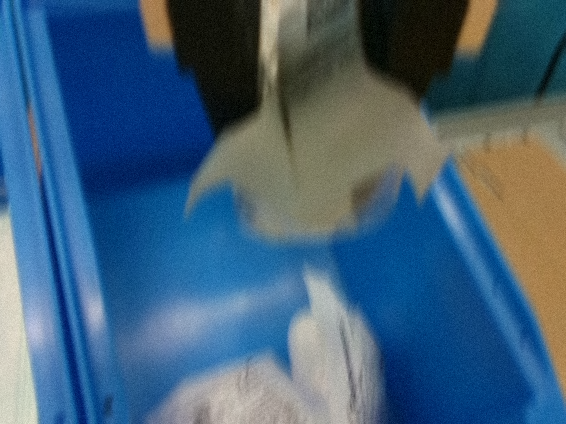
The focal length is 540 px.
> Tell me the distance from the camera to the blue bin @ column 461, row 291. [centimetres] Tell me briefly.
21.4 centimeters from the camera.
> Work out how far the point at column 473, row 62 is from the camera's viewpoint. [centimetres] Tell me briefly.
I'd say 59.5 centimeters.
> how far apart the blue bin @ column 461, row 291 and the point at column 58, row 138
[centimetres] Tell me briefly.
Straight line: 16.0 centimeters.
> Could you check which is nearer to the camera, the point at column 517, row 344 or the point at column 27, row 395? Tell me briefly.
The point at column 517, row 344 is in front.
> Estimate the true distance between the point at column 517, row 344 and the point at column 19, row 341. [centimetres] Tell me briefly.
Roughly 22.0 centimeters.
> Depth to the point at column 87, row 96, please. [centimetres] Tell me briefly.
I'd estimate 26.9 centimeters.
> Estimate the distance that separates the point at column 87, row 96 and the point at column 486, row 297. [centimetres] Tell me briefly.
About 20.3 centimeters, straight-line.
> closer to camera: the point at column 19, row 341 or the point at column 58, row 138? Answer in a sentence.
The point at column 58, row 138 is closer to the camera.
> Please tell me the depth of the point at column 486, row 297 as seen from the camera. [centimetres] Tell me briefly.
20.1 centimeters from the camera.
